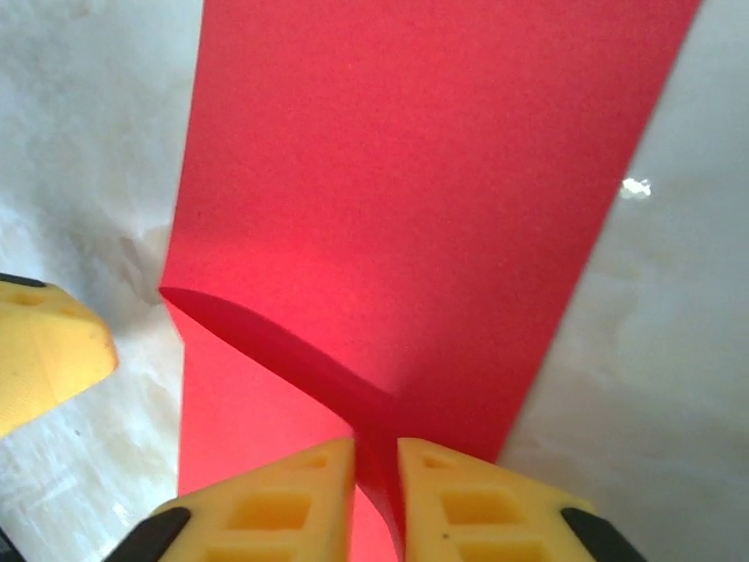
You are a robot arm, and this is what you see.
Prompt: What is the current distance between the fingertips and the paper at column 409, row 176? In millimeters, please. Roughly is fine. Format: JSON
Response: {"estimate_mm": 56}

